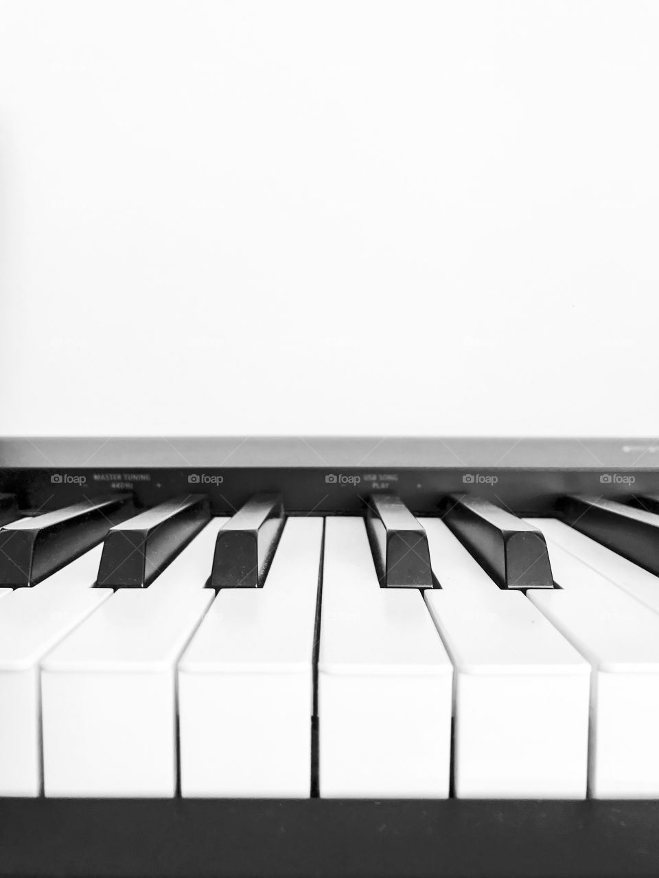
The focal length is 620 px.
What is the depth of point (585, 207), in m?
0.222
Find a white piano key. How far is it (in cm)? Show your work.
Pixel: (379, 681)
Edges: (350, 518), (402, 797)
Apparent size = sqrt((402 - 350)^2 + (797 - 518)^2) = 284 px
Actual size: about 5.6 cm
Distance = focal length * actual size / apparent size = 620 * 5.6 / 284 = 12.2 cm
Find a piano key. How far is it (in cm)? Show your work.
Pixel: (255, 681)
Edges: (226, 795), (294, 518)
Apparent size = sqrt((294 - 226)^2 + (795 - 518)^2) = 285 px
Actual size: about 5.6 cm
Distance = focal length * actual size / apparent size = 620 * 5.6 / 285 = 12.2 cm
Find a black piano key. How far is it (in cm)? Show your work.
Pixel: (150, 542)
Edges: (97, 583), (207, 498)
Apparent size = sqrt((207 - 97)^2 + (583 - 498)^2) = 139 px
Actual size: about 3.9 cm
Distance = focal length * actual size / apparent size = 620 * 3.9 / 139 = 17.4 cm
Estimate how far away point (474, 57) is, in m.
0.222
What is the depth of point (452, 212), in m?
0.222
